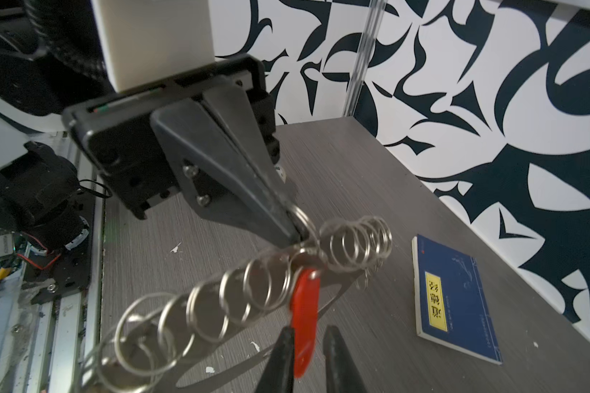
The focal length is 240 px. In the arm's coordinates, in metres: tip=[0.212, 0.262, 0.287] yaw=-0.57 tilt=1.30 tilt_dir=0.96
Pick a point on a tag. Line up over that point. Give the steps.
Tag: at (306, 292)
Spot straight below the gripper: (306, 344)
Gap right in the image ≈ -0.002 m
Gap up in the image ≈ 0.014 m
Image right, in the arm's axes = (cos(yaw), sin(yaw)) = (cos(-0.57), sin(-0.57)) = (0.842, -0.540)
Image up, in the arm's axes = (-sin(yaw), cos(yaw)) = (0.540, 0.842)
Move = gap right × image right + gap up × image up = -0.002 × (0.842, -0.540) + 0.014 × (0.540, 0.842) = (0.006, 0.013) m
New position = tip + move = (0.212, 0.262) + (0.006, 0.013) = (0.218, 0.275) m
Distance to move = √(0.006² + 0.013²) = 0.014 m
Lined up before the move (within 0.02 m)? 0.014 < 0.02, so yes
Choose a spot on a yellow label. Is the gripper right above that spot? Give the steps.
Yellow label: at (433, 283)
Spot straight below the gripper: (306, 344)
Gap right in the image ≈ 0.265 m
Gap up in the image ≈ 0.185 m
Image right, in the arm's axes = (cos(yaw), sin(yaw)) = (cos(-0.57), sin(-0.57)) = (0.842, -0.540)
Image up, in the arm's axes = (-sin(yaw), cos(yaw)) = (0.540, 0.842)
Move = gap right × image right + gap up × image up = 0.265 × (0.842, -0.540) + 0.185 × (0.540, 0.842) = (0.323, 0.013) m
New position = tip + move = (0.212, 0.262) + (0.323, 0.013) = (0.535, 0.275) m
Distance to move = √(0.323² + 0.013²) = 0.323 m
Lined up (within 0.02 m)? 0.323 ≥ 0.02, so no
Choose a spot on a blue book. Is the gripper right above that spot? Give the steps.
Blue book: at (453, 315)
Spot straight below the gripper: (306, 344)
Gap right in the image ≈ 0.282 m
Gap up in the image ≈ 0.136 m
Image right, in the arm's axes = (cos(yaw), sin(yaw)) = (cos(-0.57), sin(-0.57)) = (0.842, -0.540)
Image up, in the arm's axes = (-sin(yaw), cos(yaw)) = (0.540, 0.842)
Move = gap right × image right + gap up × image up = 0.282 × (0.842, -0.540) + 0.136 × (0.540, 0.842) = (0.311, -0.038) m
New position = tip + move = (0.212, 0.262) + (0.311, -0.038) = (0.523, 0.224) m
Distance to move = √(0.311² + (-0.038)²) = 0.313 m
Lined up (within 0.02 m)? 0.313 ≥ 0.02, so no
